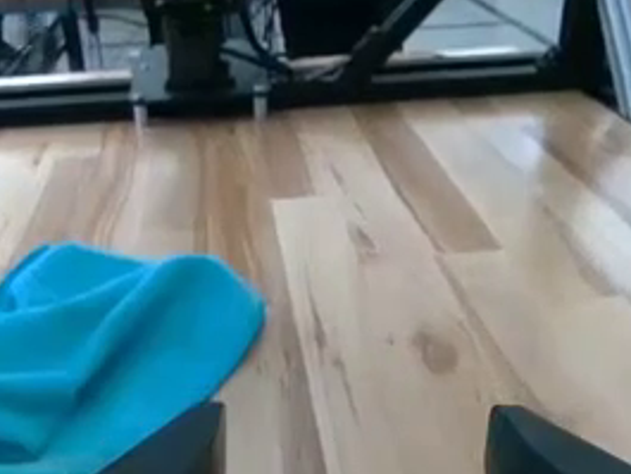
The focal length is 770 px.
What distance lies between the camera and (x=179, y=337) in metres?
0.356

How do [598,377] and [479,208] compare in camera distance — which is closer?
[598,377]

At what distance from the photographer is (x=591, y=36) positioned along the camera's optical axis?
731 millimetres

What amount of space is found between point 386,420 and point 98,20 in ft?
4.966

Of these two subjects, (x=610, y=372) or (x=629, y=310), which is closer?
(x=610, y=372)

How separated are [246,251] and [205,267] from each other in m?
0.088

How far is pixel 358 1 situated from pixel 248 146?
1132mm

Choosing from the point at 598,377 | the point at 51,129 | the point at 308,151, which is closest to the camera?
the point at 598,377

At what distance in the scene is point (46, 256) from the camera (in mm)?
403

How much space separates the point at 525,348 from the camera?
1.218 ft

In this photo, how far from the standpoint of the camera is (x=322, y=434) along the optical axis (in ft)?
1.041

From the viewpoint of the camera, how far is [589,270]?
0.442m

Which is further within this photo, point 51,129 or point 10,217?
point 51,129

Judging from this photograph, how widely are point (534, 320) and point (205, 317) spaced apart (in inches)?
6.55

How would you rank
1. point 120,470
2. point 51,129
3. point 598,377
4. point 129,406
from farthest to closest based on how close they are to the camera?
1. point 51,129
2. point 598,377
3. point 129,406
4. point 120,470

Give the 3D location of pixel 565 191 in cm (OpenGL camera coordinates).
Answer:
(17.3, 3.1, -54.3)

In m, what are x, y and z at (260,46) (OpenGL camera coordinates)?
(-0.051, 0.174, -0.729)

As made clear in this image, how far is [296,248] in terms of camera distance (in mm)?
474

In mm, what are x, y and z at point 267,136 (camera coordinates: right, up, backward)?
(-40, 83, -662)

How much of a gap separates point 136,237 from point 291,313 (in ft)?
0.467

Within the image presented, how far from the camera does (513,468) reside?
0.310ft

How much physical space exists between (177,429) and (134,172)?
52.5 cm

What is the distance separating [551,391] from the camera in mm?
341
